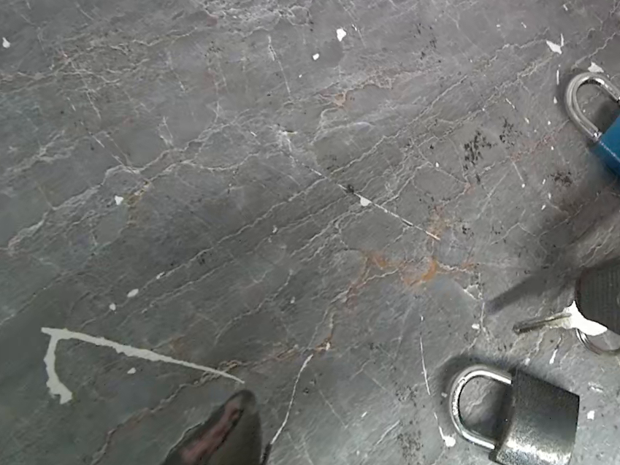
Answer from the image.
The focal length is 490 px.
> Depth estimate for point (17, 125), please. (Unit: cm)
approximately 22.9 centimeters
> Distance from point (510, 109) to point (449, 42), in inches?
approximately 1.7 inches
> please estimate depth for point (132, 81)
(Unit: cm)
approximately 23.1 centimeters
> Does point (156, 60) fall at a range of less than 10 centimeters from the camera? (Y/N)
N
